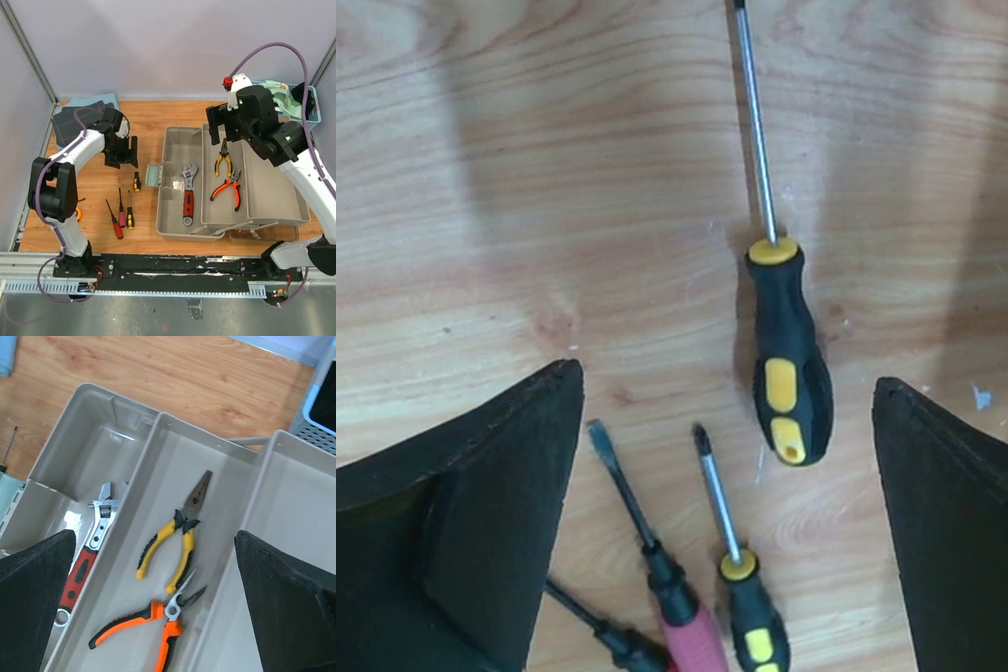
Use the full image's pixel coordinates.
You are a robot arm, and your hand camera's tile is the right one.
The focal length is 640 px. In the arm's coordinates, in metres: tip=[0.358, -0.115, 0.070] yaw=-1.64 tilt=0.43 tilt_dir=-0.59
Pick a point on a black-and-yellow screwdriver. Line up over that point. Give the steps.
Black-and-yellow screwdriver: pixel (783, 347)
Going straight down, the gripper lands at: (688, 274)
Gap right in the picture: about 0.027 m
Gap up in the picture: about -0.019 m
Picture right, in the arm's axes = (cos(yaw), sin(yaw)) = (cos(-1.64), sin(-1.64)) = (-0.069, -0.998)
Picture up, in the arm's axes = (-sin(yaw), cos(yaw)) = (0.998, -0.069)
Move = gap right * picture right + gap up * picture up = 0.027 * (-0.069, -0.998) + (-0.019) * (0.998, -0.069) = (-0.021, -0.026) m
Goal = tip + move = (0.358, -0.115) + (-0.021, -0.026) = (0.337, -0.141) m
Distance to move = sqrt((-0.021)^2 + (-0.026)^2) = 0.033 m
Already lined up (within 0.02 m)? 0.033 >= 0.02, so no
